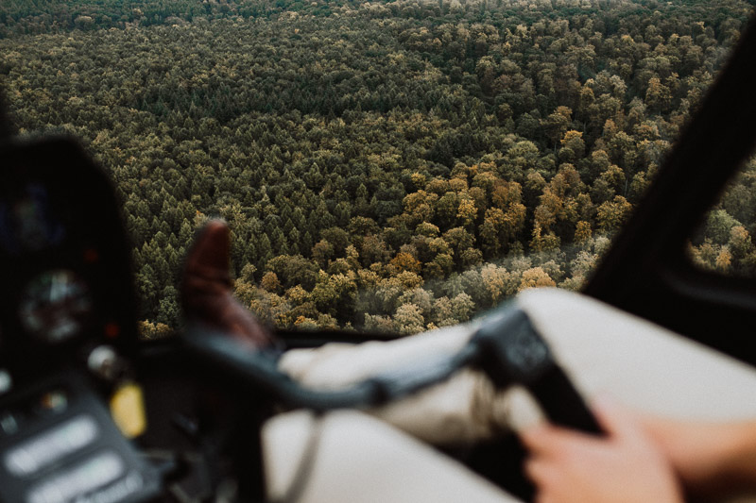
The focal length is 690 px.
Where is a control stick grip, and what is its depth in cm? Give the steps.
Position in the image: (530, 368)
Endpoints: (485, 321), (595, 433)
Span in the image = √((595 - 485)² + (433 - 321)²) = 157 px
True span ≈ 14.9 cm
Depth = focal length × true span / span in the image = 690 × 14.9 / 157 = 65.5 cm
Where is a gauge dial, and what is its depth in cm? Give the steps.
Position in the image: (56, 306)
Endpoints: (29, 331), (82, 279)
Span in the image = √((82 - 29)² + (331 - 279)²) = 74 px
True span ≈ 8.2 cm
Depth = focal length × true span / span in the image = 690 × 8.2 / 74 = 76.5 cm
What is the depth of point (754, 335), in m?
1.13
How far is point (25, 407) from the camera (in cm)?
74.3
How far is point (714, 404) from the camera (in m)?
0.87
